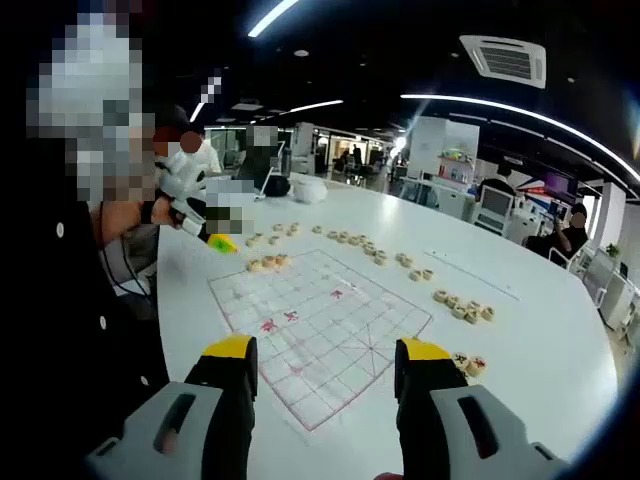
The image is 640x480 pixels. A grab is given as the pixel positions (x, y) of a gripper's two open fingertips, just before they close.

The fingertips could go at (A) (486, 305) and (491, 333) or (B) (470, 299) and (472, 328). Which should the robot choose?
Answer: B

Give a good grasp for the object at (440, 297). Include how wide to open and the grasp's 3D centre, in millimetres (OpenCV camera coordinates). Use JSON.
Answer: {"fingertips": [[467, 327], [469, 298]], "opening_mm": 90, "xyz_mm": [244, 122, 289]}

